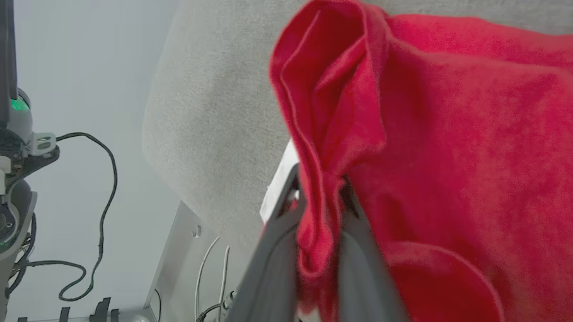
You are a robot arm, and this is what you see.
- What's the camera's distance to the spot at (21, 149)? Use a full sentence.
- The z-distance from the camera to the spot at (21, 149) is 213 mm.
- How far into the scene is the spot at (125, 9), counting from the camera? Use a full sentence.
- The estimated depth of the spot at (125, 9) from the camera is 610 mm.
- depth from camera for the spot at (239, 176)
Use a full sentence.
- Relative to the camera, the spot at (239, 176) sits at a depth of 293 mm.
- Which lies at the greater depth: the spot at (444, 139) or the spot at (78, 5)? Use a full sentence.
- For the spot at (444, 139) versus the spot at (78, 5), the deeper object is the spot at (78, 5).
